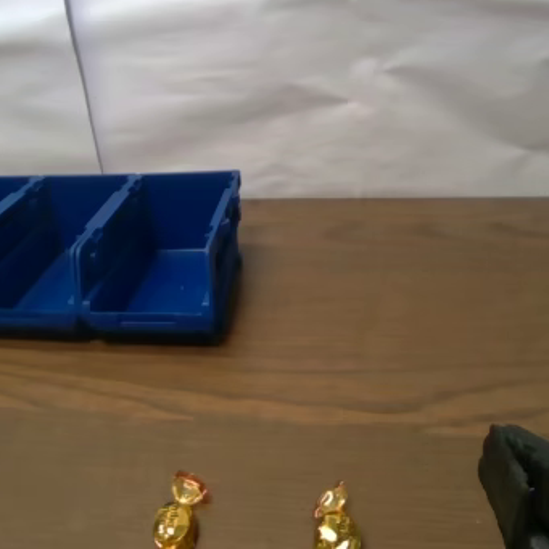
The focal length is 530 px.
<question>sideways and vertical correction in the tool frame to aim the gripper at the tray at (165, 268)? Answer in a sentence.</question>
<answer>The gripper should go 7.9 cm left and 16.2 cm down.</answer>
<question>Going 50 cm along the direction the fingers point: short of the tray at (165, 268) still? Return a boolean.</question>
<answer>false</answer>
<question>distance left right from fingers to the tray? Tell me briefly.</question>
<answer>Estimate: 7.9 cm left.</answer>
